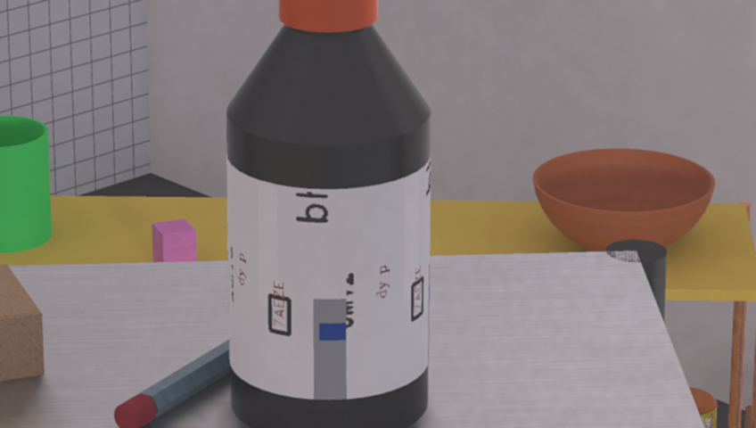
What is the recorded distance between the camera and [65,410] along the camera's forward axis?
1.016 metres

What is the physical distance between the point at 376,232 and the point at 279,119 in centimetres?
4.5

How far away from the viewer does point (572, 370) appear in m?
1.046

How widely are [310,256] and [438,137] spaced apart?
12.638ft

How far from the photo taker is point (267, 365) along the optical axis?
991mm

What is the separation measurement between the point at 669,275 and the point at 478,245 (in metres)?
0.171

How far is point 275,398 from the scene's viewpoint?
3.259 feet

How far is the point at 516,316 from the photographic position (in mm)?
1087

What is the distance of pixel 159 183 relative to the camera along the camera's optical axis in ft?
17.451

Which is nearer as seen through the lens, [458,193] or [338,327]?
[338,327]

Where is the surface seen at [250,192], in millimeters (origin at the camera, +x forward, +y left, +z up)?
(975, 38, 7)

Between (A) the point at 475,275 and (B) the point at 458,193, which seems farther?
(B) the point at 458,193

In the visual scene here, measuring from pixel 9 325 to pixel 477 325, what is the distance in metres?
0.159

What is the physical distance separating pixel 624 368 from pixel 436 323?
7.1 centimetres

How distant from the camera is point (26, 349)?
103.5 centimetres

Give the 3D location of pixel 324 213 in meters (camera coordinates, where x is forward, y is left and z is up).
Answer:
(0.966, 0.016, 0.000)

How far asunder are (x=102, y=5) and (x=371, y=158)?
4264mm

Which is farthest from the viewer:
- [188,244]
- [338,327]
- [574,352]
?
[188,244]

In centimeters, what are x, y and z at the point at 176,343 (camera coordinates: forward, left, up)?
(106.5, 6.7, -4.3)

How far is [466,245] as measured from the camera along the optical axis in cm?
276.4

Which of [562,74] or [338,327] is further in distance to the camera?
[562,74]

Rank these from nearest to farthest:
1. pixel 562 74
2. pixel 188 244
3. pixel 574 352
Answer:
1. pixel 574 352
2. pixel 188 244
3. pixel 562 74

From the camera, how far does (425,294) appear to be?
1.000m
